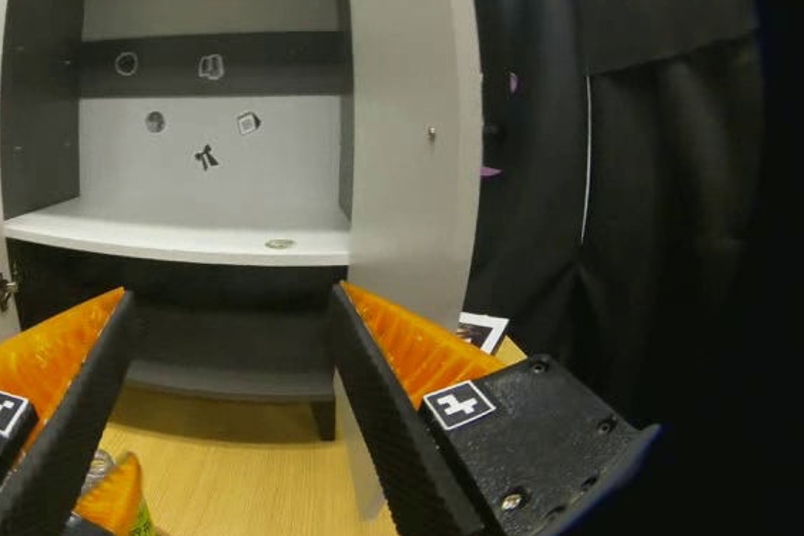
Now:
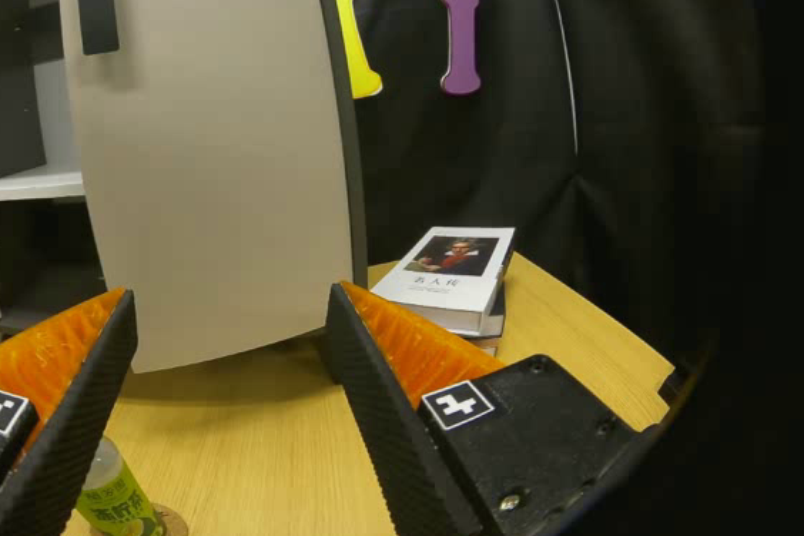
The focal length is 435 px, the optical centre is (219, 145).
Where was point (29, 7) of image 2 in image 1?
[81, 40]
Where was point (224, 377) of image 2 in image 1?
[214, 419]
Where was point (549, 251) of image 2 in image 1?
[538, 331]
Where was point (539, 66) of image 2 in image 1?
[562, 155]
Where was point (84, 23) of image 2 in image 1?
moved
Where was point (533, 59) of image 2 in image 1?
[557, 147]
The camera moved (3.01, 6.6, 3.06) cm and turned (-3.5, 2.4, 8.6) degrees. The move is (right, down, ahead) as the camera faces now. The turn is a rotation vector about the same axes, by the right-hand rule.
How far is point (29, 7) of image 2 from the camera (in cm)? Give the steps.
Match in image 1: (81, 40)
Lens distortion: too large to triangulate
Depth by eye ≈ 70.7 cm
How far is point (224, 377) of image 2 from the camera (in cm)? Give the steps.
Match in image 1: (214, 419)
Lens distortion: too large to triangulate
Depth by eye ≈ 48.7 cm
